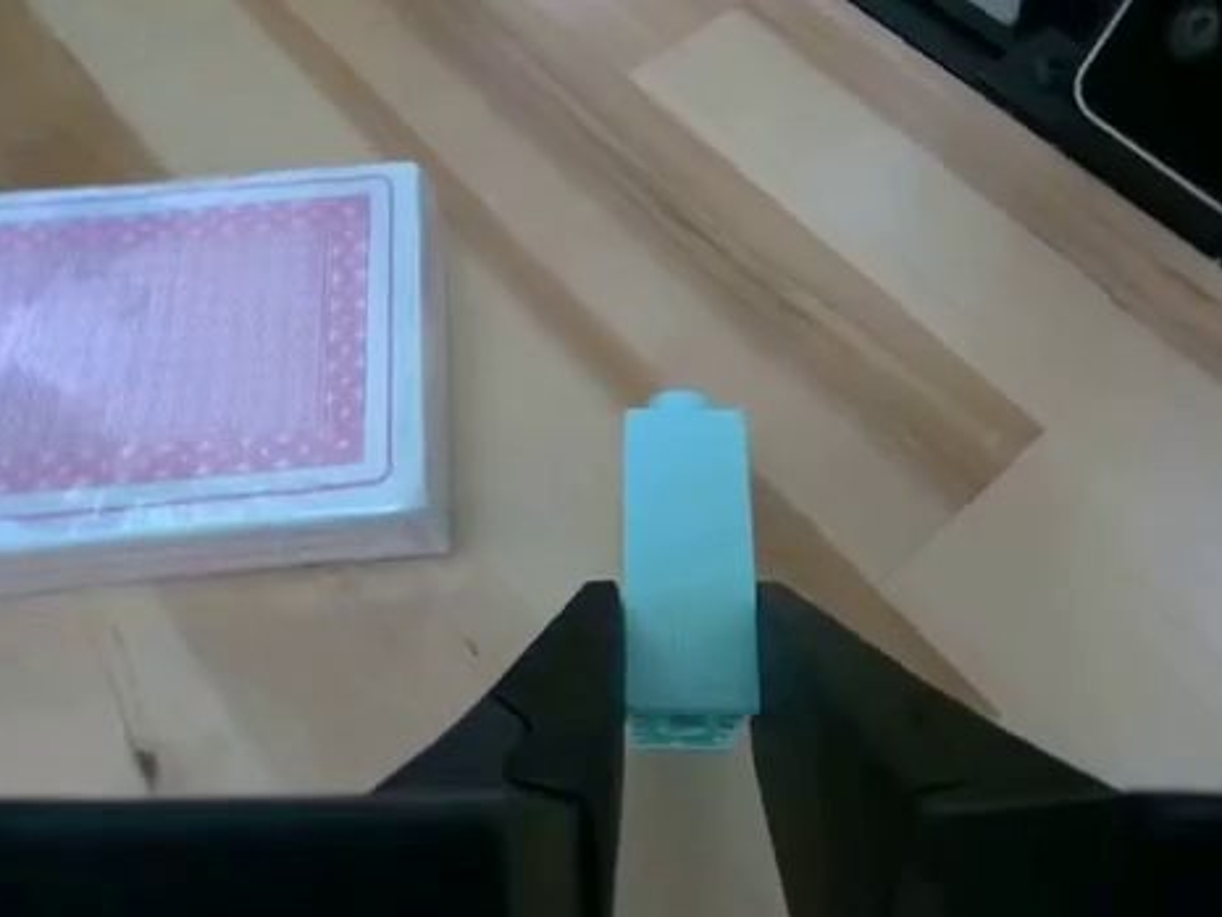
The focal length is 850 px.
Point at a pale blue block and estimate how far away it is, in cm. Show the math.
Location: (684, 568)
Edges: (623, 572), (754, 568)
Apparent span = √((754 − 623)² + (572 − 568)²) = 131 px
True span ≈ 1.5 cm
Distance = focal length × true span / apparent span = 850 × 1.5 / 131 = 9.7 cm
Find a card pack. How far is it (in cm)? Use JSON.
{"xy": [122, 369], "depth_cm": 12.8}
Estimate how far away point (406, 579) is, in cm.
13.4
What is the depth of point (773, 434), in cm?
14.5
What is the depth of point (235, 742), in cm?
12.3
